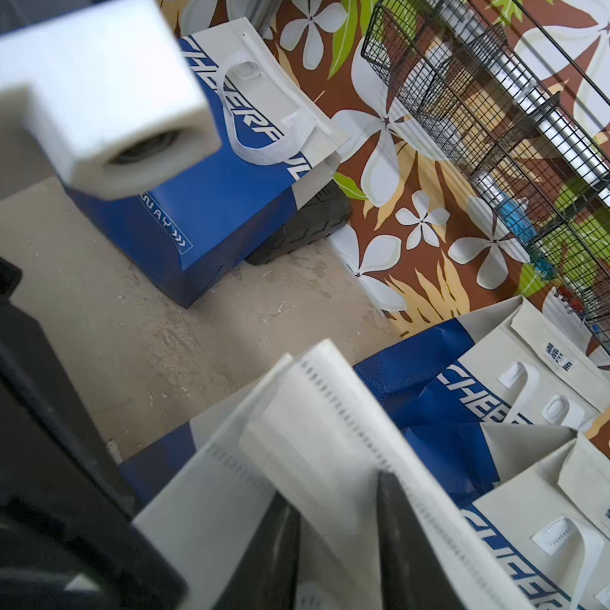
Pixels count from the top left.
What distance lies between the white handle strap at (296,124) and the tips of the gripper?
37.1cm
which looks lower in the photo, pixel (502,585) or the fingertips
pixel (502,585)
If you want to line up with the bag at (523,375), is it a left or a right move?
right
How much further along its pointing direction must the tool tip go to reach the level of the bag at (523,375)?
23.7cm
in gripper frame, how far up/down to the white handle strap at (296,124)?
7.1cm up
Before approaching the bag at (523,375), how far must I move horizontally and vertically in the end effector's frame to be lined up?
19.7cm right / 15.0cm down
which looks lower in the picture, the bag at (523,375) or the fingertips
the fingertips
